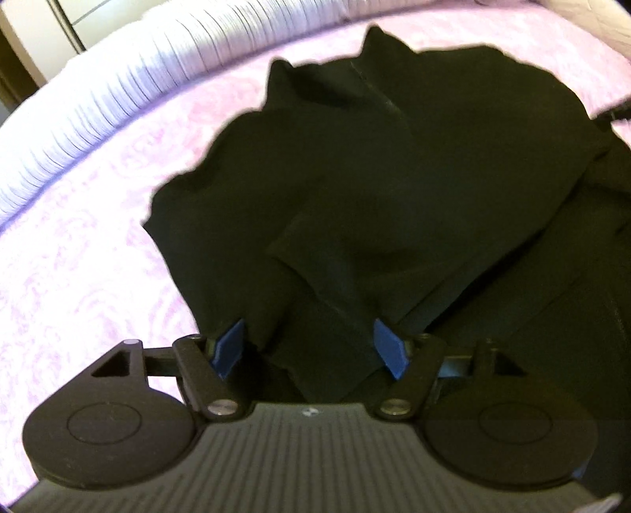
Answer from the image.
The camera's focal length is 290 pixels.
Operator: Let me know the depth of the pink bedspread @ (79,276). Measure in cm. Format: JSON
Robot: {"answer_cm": 23.0}
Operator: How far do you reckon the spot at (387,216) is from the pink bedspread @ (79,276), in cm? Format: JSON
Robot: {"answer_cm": 29.5}
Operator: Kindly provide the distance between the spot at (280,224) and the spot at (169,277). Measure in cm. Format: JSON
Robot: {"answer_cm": 9.4}
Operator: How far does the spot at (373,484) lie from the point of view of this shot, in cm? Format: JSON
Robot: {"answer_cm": 3.9}
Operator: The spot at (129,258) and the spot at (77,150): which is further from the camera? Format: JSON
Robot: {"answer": "spot at (77,150)"}
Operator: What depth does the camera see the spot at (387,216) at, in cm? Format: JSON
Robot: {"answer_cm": 18.5}
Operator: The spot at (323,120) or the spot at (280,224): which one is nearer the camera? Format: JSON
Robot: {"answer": "spot at (280,224)"}
